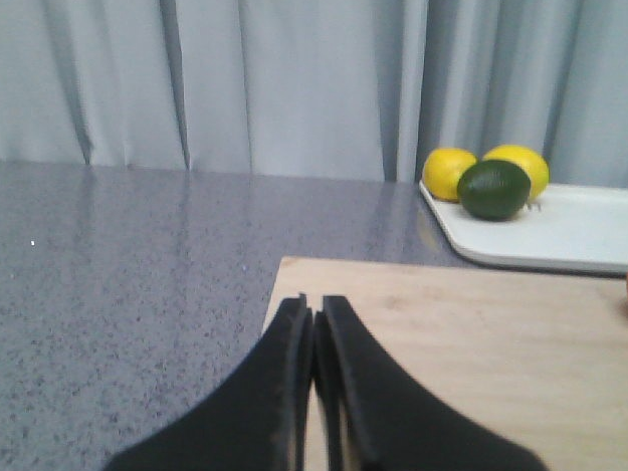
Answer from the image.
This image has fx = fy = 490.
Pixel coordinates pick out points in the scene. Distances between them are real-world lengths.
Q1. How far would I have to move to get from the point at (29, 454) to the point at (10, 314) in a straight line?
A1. 13.5cm.

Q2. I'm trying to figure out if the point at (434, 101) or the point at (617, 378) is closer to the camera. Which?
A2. The point at (617, 378).

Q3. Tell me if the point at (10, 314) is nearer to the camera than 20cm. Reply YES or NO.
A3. NO.

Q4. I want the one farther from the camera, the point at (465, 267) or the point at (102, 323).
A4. The point at (465, 267).

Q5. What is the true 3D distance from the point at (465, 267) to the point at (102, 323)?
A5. 28.9cm.

